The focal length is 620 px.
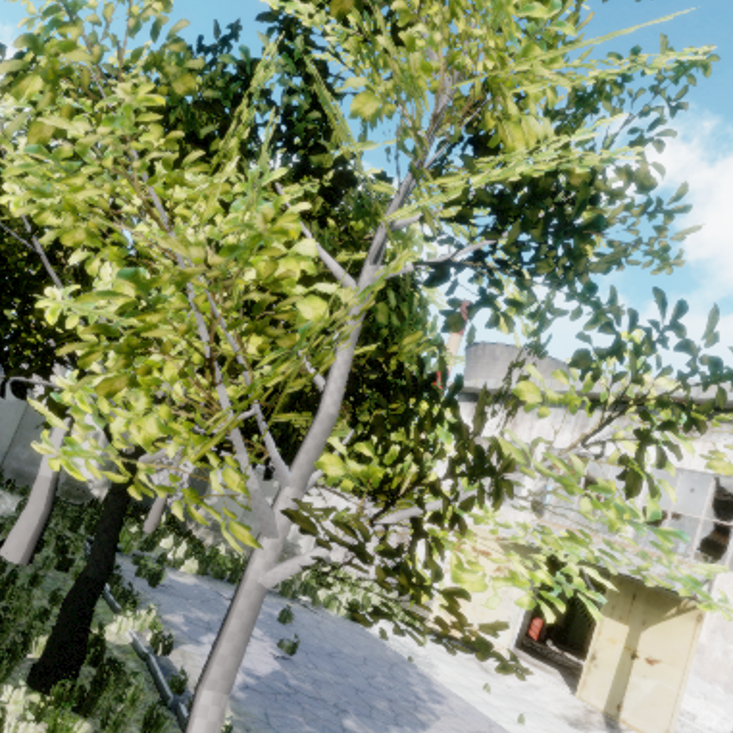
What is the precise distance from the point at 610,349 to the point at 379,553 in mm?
1724

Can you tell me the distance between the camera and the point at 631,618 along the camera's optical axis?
754 inches

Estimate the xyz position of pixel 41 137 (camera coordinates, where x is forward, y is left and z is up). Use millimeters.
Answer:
(2739, 1530, 1065)

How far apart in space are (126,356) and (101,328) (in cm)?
32

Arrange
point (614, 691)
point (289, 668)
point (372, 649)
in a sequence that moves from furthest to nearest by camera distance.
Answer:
1. point (614, 691)
2. point (372, 649)
3. point (289, 668)

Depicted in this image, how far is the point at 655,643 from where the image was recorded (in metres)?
18.4

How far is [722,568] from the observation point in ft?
9.60

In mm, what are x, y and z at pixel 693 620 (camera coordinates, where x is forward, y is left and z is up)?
(17951, -8773, -7023)

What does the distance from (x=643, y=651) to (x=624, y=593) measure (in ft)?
5.52

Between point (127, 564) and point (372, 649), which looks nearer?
point (127, 564)

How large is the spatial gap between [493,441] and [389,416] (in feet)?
3.57

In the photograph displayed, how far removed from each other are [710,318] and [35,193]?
10.4 ft

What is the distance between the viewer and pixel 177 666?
9.97 metres

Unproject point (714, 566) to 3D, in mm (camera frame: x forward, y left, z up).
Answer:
(2956, -1527, -907)

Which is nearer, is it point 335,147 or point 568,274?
point 568,274

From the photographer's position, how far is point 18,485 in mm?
19141

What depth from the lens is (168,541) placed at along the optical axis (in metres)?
19.4

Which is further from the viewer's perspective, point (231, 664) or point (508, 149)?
point (508, 149)

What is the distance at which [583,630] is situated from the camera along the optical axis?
33016 millimetres

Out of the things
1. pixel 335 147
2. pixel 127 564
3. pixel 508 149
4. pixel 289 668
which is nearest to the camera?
pixel 508 149

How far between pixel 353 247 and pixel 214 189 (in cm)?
317

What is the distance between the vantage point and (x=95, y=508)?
19367 mm

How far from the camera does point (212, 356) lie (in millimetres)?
3444
